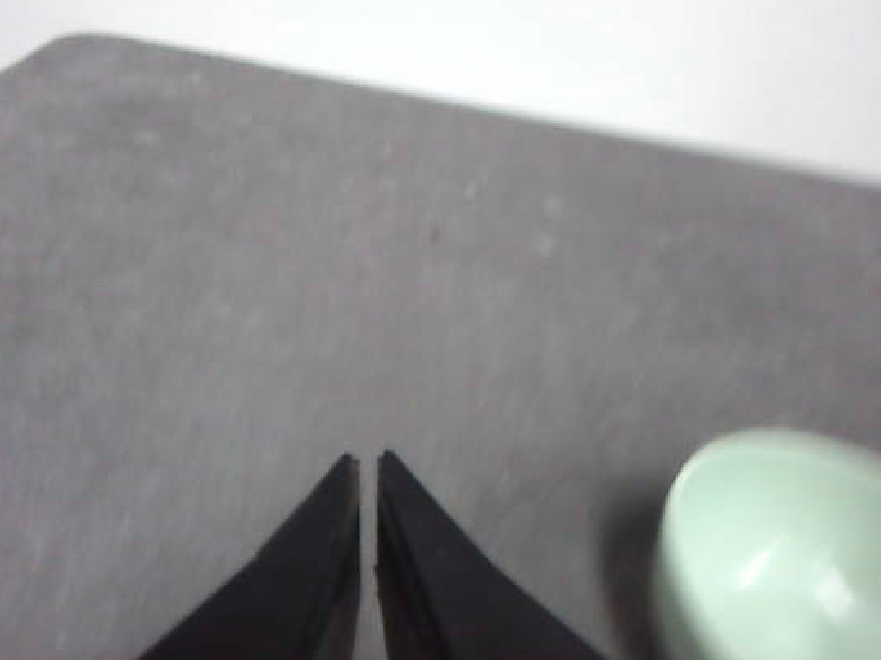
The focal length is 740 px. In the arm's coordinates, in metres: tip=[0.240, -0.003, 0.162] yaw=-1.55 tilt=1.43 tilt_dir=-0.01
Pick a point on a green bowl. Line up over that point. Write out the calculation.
Green bowl: at (777, 567)
Where the gripper would land: below the picture
Error right in the picture ≈ 0.184 m
Error up in the picture ≈ 0.113 m
Picture right, in the arm's axes = (cos(yaw), sin(yaw)) = (cos(-1.55), sin(-1.55)) = (0.021, -1.000)
Picture up, in the arm's axes = (-sin(yaw), cos(yaw)) = (1.000, 0.021)
Move = error right * picture right + error up * picture up = 0.184 * (0.021, -1.000) + 0.113 * (1.000, 0.021) = (0.117, -0.182) m
Target = tip + move = (0.240, -0.003) + (0.117, -0.182) = (0.357, -0.185) m
Length of the move = sqrt(0.117^2 + (-0.182)^2) = 0.216 m
Already lined up (within 0.02 m)? 0.216 >= 0.02, so no
